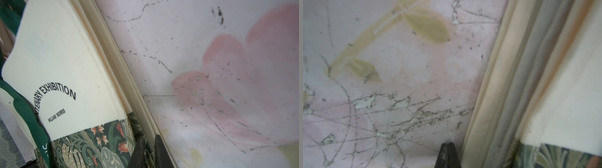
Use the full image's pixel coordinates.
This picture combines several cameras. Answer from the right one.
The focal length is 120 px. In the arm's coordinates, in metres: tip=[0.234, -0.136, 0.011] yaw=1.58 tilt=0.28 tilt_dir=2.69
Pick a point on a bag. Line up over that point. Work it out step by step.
Bag: pixel (575, 90)
Spot straight below the gripper: (447, 148)
Gap right in the image ≈ 0.072 m
Gap up in the image ≈ 0.050 m
Image right, in the arm's axes = (cos(yaw), sin(yaw)) = (cos(1.58), sin(1.58)) = (-0.009, 1.000)
Image up, in the arm's axes = (-sin(yaw), cos(yaw)) = (-1.000, -0.009)
Move = gap right × image right + gap up × image up = 0.072 × (-0.009, 1.000) + 0.050 × (-1.000, -0.009) = (-0.051, 0.072) m
New position = tip + move = (0.234, -0.136) + (-0.051, 0.072) = (0.183, -0.064) m
Distance to move = √((-0.051)² + 0.072²) = 0.088 m
Lined up already (within 0.02 m)? 0.088 ≥ 0.02, so no
